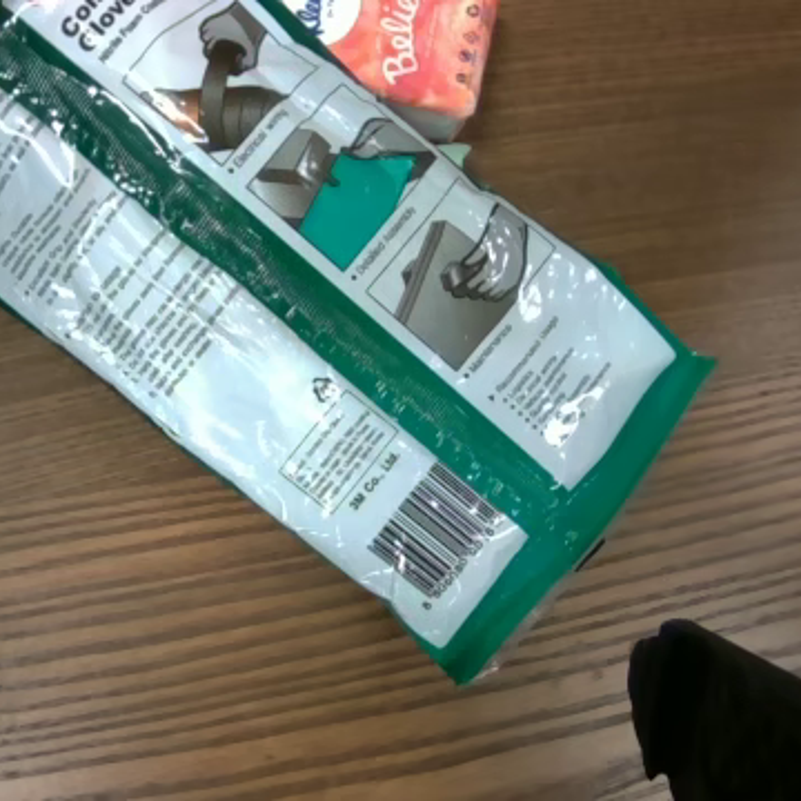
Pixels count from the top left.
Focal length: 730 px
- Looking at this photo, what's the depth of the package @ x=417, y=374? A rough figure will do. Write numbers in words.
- twenty-two centimetres
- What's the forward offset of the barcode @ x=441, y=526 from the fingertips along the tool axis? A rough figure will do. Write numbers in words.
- twelve centimetres
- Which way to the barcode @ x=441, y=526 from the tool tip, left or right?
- right
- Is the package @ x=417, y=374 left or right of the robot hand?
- right
